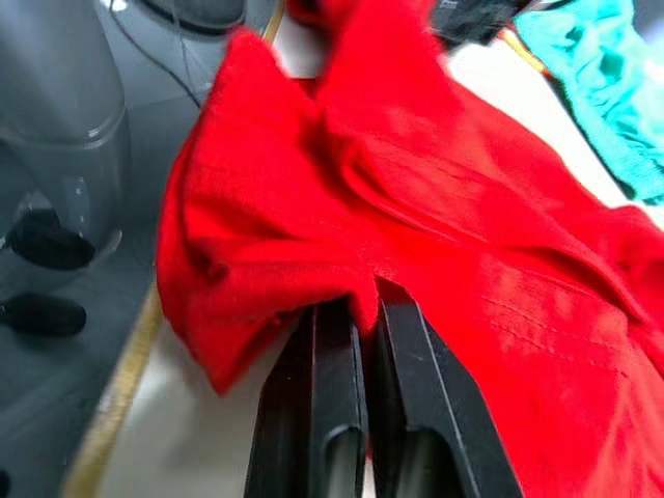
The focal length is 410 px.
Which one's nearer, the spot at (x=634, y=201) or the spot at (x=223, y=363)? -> spot at (x=223, y=363)
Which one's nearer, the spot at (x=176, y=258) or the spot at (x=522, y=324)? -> spot at (x=176, y=258)
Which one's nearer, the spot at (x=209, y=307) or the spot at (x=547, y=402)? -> spot at (x=209, y=307)
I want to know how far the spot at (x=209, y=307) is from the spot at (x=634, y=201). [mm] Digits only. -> 325
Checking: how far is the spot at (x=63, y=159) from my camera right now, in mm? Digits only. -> 356
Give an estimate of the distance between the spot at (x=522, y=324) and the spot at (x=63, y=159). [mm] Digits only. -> 392
